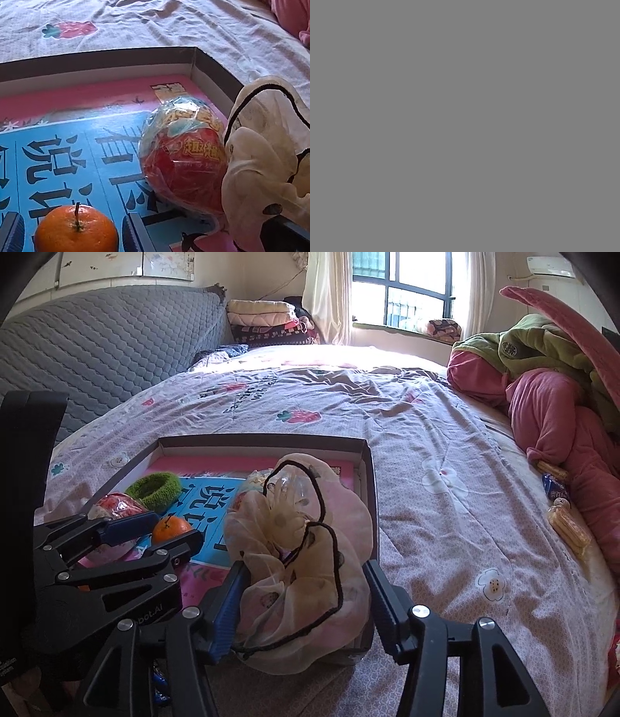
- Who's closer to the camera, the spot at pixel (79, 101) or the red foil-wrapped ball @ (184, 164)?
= red foil-wrapped ball @ (184, 164)
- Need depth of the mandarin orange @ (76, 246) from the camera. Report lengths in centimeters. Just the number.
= 9.9
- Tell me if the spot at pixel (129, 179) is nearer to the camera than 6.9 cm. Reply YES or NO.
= NO
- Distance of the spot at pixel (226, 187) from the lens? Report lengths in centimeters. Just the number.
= 11.3
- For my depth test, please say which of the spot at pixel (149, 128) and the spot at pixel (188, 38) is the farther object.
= spot at pixel (188, 38)
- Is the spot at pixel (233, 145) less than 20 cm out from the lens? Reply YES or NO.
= YES
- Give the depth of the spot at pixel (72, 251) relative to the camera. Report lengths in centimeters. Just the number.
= 9.8
